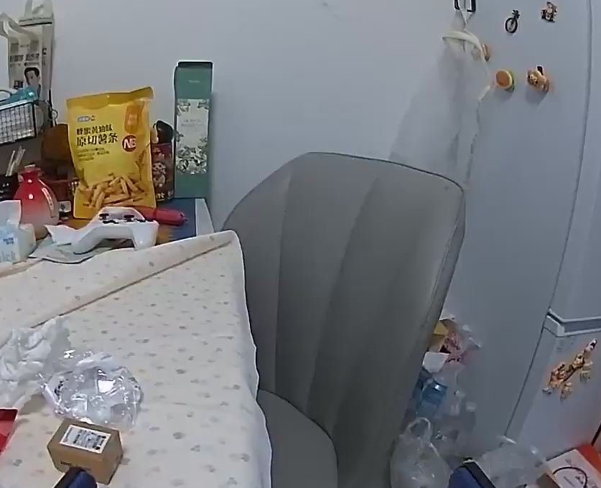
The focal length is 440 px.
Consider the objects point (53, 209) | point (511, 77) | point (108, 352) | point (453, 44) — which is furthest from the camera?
point (453, 44)

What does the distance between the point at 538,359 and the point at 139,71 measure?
49.01 inches

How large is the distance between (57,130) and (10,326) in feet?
2.462

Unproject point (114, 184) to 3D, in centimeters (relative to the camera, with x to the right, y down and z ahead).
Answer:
(-40.2, -14.6, 90.9)

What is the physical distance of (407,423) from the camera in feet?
3.556

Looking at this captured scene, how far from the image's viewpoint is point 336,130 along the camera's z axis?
1.222m

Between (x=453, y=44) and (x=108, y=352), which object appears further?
(x=453, y=44)

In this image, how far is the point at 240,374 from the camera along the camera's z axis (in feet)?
1.290

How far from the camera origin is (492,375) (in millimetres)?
1119

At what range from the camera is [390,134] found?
1.259m

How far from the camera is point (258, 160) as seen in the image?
1193 millimetres

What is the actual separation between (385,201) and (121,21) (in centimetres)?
84.9

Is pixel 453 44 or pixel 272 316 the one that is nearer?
pixel 272 316

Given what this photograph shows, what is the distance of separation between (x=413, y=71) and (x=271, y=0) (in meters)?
0.448

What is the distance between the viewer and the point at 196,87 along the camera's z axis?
103.5 cm

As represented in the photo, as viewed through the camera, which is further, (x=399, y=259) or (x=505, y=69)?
(x=505, y=69)

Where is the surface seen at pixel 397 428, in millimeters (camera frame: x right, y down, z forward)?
(138, 248, 561)

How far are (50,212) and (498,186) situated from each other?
3.525ft

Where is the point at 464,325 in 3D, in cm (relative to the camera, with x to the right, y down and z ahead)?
(50.5, 23.0, 126.8)

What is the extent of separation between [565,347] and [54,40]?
4.949ft

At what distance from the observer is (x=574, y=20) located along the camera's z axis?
2.524 feet

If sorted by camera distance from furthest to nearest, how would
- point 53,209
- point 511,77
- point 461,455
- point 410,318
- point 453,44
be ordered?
point 453,44
point 461,455
point 511,77
point 53,209
point 410,318

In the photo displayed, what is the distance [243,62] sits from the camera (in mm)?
1112
